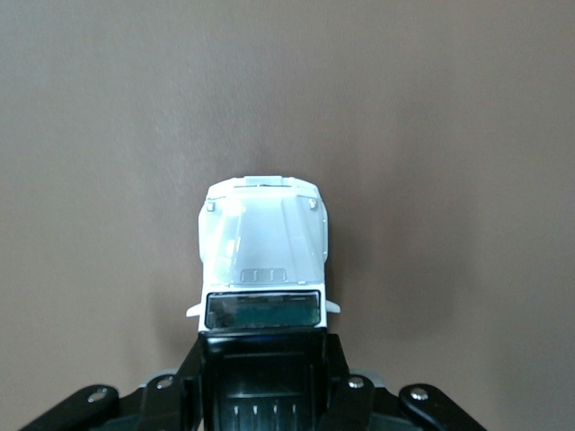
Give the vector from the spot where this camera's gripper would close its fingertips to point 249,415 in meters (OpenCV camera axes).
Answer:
(-0.003, 0.004, -0.048)

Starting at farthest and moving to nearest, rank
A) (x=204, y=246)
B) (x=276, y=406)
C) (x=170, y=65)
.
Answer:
(x=170, y=65)
(x=204, y=246)
(x=276, y=406)

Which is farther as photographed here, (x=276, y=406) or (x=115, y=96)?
(x=115, y=96)

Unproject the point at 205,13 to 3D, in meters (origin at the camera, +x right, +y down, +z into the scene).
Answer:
(-0.038, -0.093, 0.156)

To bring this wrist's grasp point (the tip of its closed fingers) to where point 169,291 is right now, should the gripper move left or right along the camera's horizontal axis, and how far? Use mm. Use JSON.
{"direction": "left", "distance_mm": 48}

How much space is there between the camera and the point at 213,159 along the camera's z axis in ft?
0.533

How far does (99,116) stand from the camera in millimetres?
159

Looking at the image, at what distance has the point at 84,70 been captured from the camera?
0.156 meters

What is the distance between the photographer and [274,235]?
130 millimetres

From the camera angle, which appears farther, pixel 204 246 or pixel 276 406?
pixel 204 246

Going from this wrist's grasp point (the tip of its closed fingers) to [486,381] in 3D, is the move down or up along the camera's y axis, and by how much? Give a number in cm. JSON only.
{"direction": "down", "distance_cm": 2.1}

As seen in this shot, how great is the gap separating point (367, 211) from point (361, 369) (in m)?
0.078

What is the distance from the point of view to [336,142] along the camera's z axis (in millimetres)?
164

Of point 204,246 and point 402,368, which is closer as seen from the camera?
point 204,246

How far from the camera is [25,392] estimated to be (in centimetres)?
17.0

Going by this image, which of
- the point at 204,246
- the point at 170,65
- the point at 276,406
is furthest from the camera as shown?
the point at 170,65

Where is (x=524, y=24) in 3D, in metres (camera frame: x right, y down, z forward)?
(0.109, -0.091, 0.162)

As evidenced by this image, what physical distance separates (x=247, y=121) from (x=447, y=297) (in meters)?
0.130

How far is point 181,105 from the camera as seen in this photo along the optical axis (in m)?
0.159

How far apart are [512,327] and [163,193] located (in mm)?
186

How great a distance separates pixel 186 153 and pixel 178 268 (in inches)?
2.15

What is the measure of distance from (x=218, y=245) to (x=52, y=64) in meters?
0.116

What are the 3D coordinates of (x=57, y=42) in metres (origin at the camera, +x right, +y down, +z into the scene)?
(-0.104, -0.079, 0.155)

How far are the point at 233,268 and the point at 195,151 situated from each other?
65mm

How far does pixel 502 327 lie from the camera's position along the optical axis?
17.6cm

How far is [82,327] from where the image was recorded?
6.60 inches

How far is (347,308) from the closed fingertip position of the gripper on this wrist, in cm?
4.3
